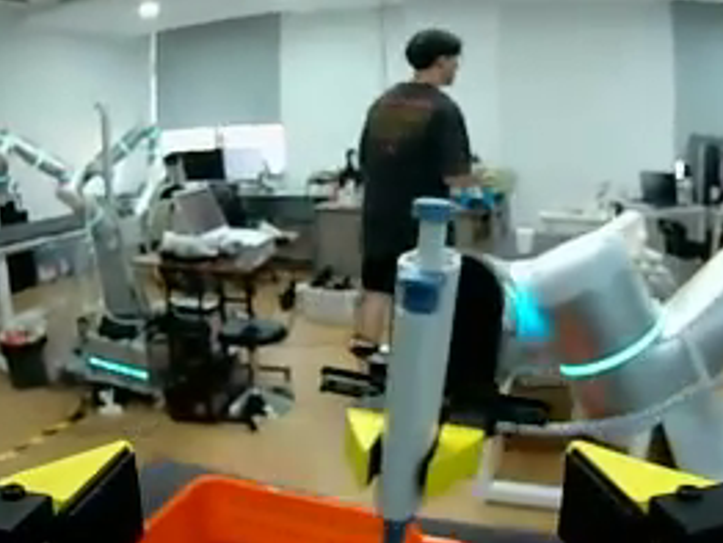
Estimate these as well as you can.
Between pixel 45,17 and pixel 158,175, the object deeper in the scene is pixel 45,17.
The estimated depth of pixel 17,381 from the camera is two hundred sixty-five centimetres.
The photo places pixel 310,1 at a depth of four hundred ninety-seven centimetres.
